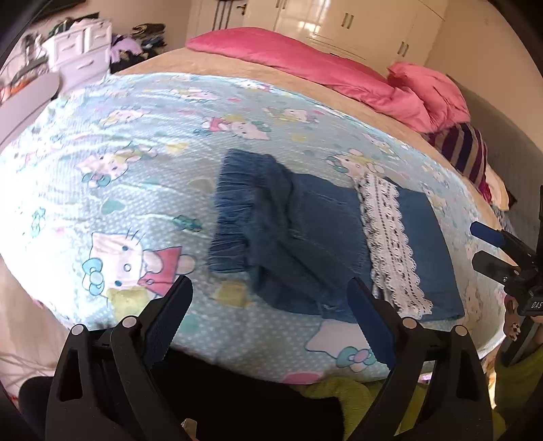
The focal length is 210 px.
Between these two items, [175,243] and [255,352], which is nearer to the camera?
[255,352]

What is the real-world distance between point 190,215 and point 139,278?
0.262ft

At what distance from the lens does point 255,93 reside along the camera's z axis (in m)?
0.458

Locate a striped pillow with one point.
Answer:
[465, 149]

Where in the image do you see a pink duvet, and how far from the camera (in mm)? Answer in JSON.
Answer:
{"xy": [322, 68], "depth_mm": 715}

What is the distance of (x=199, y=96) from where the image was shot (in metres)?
0.384

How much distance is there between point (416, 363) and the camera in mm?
42

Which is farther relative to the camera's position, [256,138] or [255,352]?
[256,138]

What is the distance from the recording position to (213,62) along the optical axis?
65.9 centimetres

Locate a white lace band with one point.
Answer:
(390, 244)

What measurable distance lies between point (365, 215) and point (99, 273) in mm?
302

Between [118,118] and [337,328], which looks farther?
[118,118]

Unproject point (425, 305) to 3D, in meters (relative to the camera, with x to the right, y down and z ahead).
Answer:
(0.168, 0.089, 0.165)

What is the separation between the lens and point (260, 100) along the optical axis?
16.99 inches

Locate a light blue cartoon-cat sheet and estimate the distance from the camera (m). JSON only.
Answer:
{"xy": [135, 169], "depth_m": 0.217}

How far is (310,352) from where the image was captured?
153 mm

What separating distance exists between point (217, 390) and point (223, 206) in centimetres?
15.0

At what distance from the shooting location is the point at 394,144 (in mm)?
490

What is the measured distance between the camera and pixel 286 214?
0.165 m

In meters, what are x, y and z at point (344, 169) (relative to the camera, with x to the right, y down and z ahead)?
(0.125, -0.090, 0.326)

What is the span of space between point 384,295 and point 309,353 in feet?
0.299
